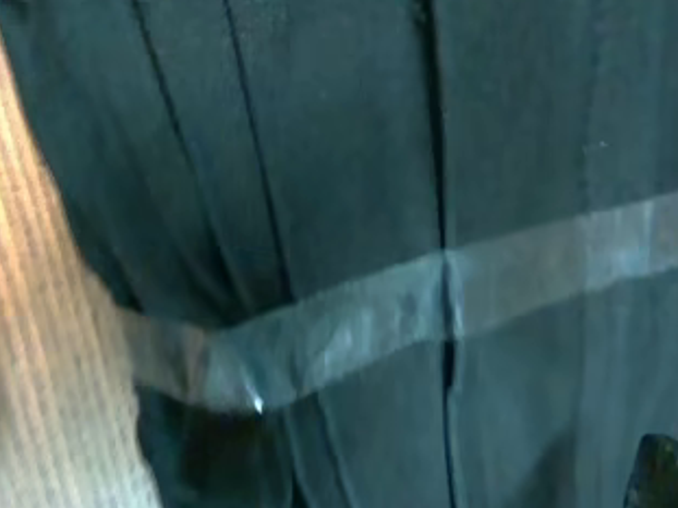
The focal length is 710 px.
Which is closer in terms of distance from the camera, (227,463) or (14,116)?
(14,116)

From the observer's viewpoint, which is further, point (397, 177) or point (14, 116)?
point (397, 177)

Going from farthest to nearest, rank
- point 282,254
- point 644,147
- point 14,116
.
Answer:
point 644,147 > point 282,254 > point 14,116

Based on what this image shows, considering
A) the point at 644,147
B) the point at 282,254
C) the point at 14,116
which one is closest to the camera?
the point at 14,116

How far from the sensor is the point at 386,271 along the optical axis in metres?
0.152

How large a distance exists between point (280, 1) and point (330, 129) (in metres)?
0.026

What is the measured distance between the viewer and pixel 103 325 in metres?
0.135

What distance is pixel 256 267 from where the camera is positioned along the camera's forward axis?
0.139 m

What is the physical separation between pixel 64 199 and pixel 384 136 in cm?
6.3

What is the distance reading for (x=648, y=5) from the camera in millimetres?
160

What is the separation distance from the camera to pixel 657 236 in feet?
0.587

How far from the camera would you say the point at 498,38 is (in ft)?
0.480

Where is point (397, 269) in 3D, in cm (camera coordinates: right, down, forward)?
(1.2, 0.3, 15.3)

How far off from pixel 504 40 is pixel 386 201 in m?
0.041

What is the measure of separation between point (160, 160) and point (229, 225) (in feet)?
0.060

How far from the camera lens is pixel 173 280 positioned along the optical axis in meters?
0.134

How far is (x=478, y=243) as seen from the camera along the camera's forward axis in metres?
0.160

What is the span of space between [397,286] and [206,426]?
50 mm

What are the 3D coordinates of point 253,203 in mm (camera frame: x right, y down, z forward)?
(-17, -10, 135)

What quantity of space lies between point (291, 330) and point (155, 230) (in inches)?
1.36

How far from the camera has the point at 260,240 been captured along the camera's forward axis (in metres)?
0.138

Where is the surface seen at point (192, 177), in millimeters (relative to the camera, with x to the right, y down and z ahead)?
(-27, -14, 130)

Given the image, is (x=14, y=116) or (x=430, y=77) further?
(x=430, y=77)
